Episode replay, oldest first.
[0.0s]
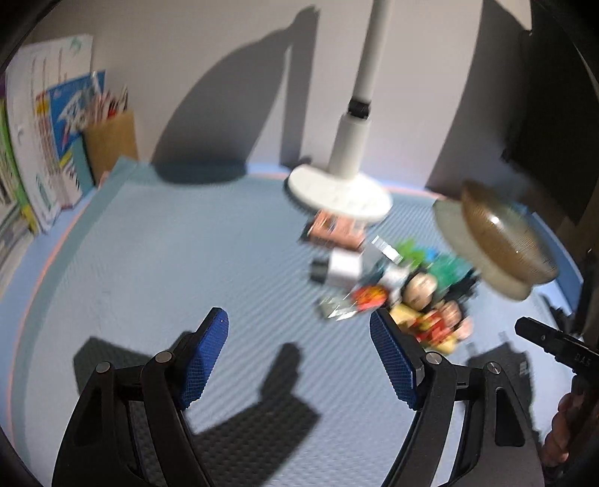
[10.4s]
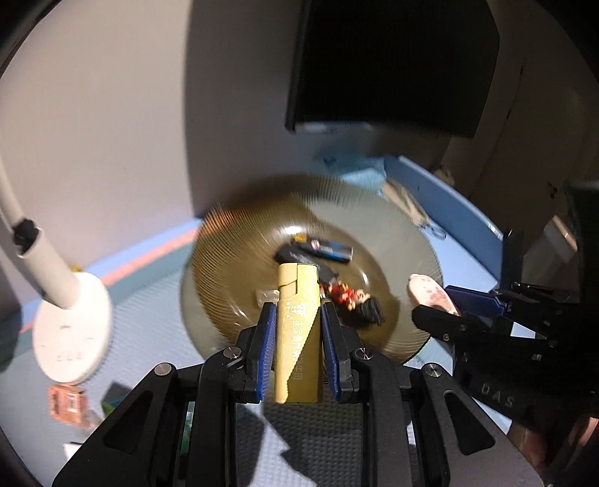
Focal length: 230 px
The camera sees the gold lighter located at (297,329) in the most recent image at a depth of 0.107m.
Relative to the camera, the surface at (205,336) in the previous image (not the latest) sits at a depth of 0.085m.
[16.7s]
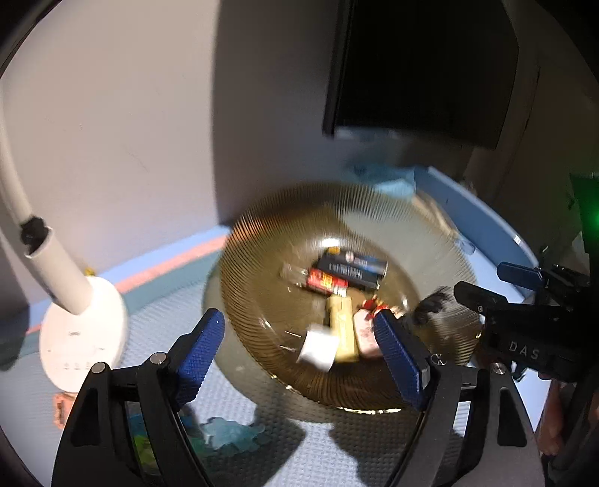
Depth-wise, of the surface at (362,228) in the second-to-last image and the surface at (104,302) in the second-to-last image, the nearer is the surface at (104,302) in the second-to-last image.
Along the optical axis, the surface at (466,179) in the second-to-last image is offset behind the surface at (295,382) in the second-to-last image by 1.321m.
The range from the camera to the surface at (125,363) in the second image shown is 0.168m.
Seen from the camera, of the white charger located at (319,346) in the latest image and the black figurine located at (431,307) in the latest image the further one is the black figurine.
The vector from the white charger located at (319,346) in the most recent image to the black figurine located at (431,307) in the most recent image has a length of 0.129m.
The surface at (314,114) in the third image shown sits 0.289m from the camera.
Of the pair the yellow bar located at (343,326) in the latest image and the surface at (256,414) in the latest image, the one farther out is the yellow bar located at (343,326) in the latest image.
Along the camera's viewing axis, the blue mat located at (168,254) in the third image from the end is 0.203m out.
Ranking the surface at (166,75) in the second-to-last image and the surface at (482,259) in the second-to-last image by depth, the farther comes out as the surface at (482,259) in the second-to-last image.
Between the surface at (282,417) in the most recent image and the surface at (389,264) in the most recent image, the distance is 0.234m.
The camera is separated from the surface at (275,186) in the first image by 0.318m.
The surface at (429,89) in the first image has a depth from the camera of 0.289m.
